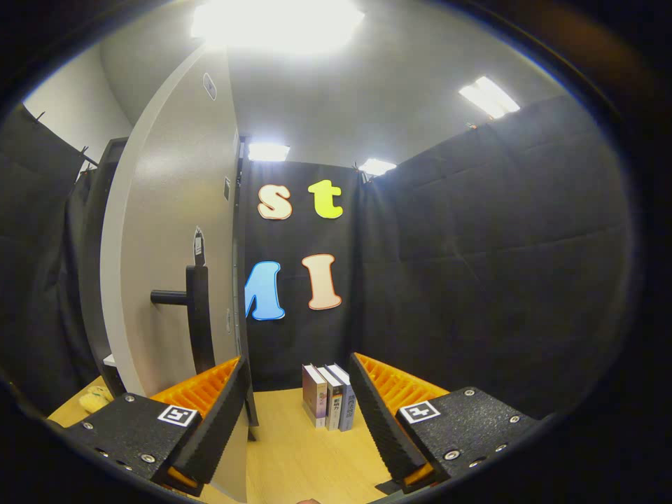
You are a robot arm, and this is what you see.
camera depth of pixel [308, 404] = 559 millimeters
pixel [474, 351] vs pixel [384, 96] nearer camera = Pixel [474, 351]
lens-to-pixel [151, 224] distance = 107 millimeters
estimated 3D distance, pixel [151, 224] to pixel [308, 404] = 735 millimeters
pixel [363, 203] observed depth = 1258 millimeters
Distance (pixel [474, 351], pixel [443, 369]) = 155 millimeters
true distance pixel [363, 203] to pixel [250, 193] = 627 millimeters
pixel [250, 193] camera distance = 1028 millimeters
